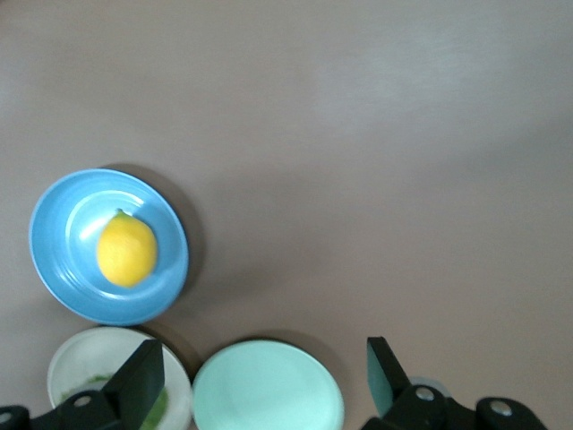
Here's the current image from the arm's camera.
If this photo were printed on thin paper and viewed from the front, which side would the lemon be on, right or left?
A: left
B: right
A

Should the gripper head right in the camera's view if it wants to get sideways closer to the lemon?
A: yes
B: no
B

